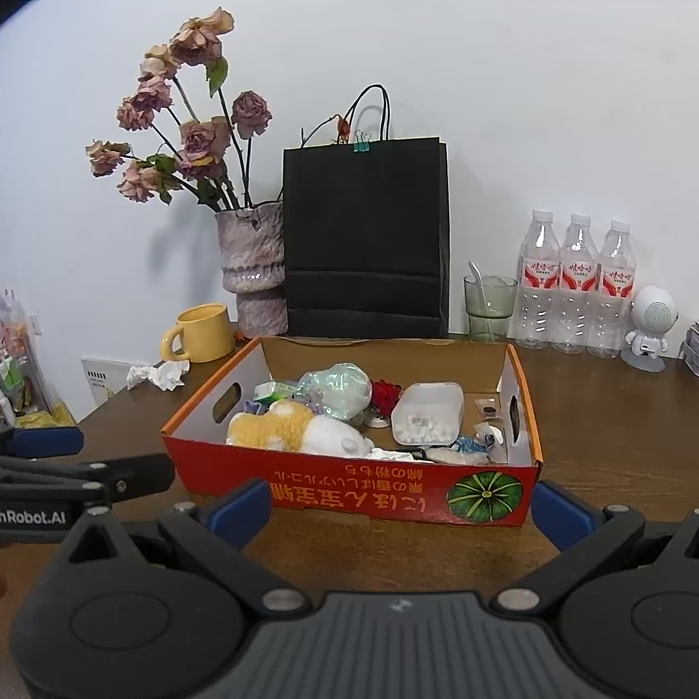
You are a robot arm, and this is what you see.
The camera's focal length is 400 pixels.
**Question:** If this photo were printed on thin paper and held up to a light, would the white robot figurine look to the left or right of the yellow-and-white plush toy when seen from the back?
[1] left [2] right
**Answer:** 1

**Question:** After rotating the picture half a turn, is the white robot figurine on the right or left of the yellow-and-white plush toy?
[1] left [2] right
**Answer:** 1

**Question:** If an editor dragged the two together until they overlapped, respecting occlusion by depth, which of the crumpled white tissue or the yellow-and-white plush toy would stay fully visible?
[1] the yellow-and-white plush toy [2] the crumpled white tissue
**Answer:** 1

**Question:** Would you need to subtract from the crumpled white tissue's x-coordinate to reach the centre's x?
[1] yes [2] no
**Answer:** 2

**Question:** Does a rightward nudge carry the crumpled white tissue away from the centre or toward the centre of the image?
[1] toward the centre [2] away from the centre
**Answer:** 1

